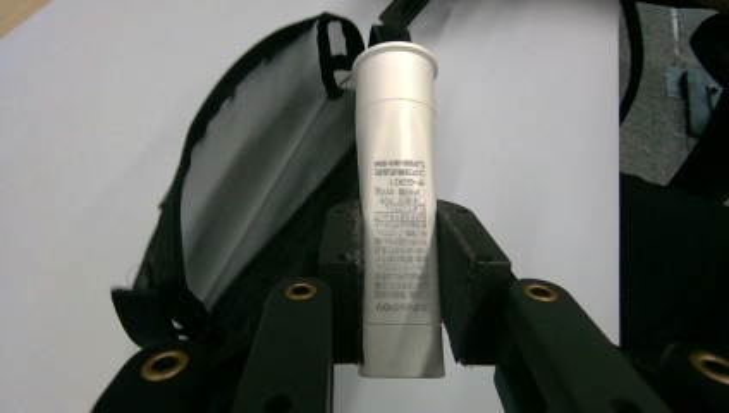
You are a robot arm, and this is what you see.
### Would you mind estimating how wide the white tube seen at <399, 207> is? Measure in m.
0.021 m wide.

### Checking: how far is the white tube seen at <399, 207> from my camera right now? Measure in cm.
That's 10.4 cm.

